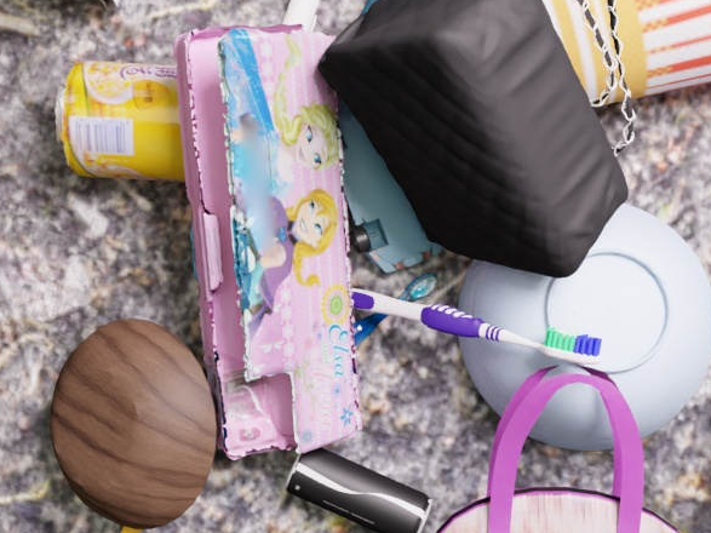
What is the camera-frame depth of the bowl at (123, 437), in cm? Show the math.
Opposite edges: (138, 319), (138, 529)
Physical size across the line of sight ≈ 11.6 cm
Size in the image = 529 - 319 = 210 px
Focal length ≈ 1110 px
Distance from the camera = focal length · physical size / size in the image = 1110 · 11.6 / 210 = 61.3 cm
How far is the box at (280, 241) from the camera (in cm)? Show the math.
Opposite edges: (250, 27), (291, 450)
Physical size across the line of sight ≈ 22.7 cm
Size in the image = √((291 - 250)² + (450 - 27)²) = 425 px
Distance from the camera = focal length · physical size / size in the image = 1110 · 22.7 / 425 = 59.3 cm
